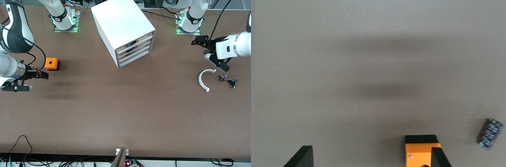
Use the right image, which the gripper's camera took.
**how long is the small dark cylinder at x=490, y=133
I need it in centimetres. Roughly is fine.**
7 cm

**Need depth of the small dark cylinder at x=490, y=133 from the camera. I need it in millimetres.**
419 mm

